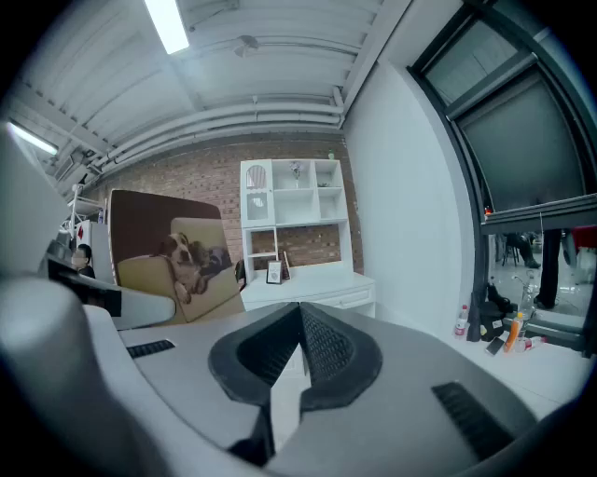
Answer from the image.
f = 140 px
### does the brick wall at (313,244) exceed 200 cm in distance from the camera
No.

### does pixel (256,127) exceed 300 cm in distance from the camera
No.

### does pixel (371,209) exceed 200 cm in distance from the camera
No.

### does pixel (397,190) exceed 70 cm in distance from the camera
Yes.

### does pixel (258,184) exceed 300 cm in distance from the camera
No.

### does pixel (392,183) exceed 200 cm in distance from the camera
No.

